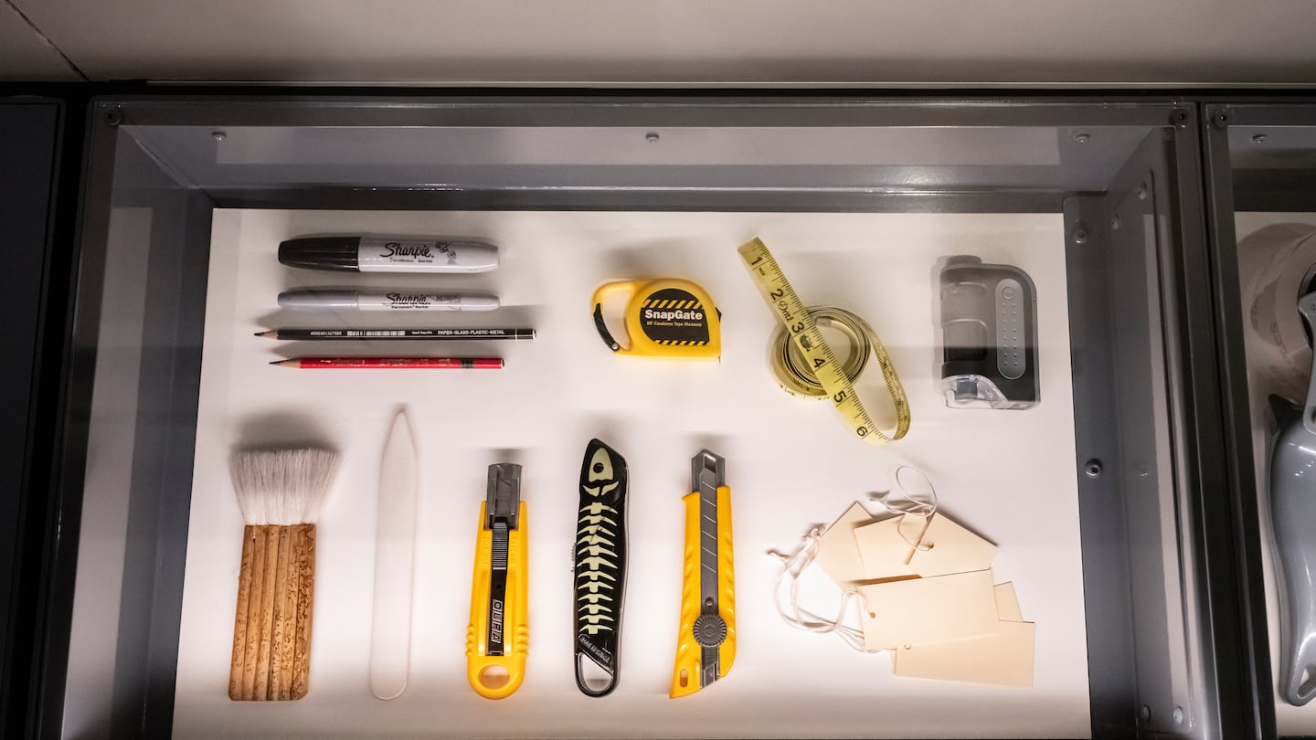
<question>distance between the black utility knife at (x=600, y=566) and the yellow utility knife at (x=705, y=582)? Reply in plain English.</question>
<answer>~0.063 m</answer>
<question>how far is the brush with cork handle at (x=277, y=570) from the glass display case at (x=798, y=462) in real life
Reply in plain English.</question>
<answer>I get 0.322 m.</answer>
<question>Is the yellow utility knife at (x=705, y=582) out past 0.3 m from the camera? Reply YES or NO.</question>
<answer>YES</answer>
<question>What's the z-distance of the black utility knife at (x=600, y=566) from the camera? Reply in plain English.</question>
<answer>Around 0.557 m.</answer>
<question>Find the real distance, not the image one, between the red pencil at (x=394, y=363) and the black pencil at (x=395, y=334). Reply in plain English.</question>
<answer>It comes to 0.018 m.</answer>
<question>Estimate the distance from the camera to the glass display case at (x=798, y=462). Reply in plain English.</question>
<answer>0.578 m from the camera.</answer>
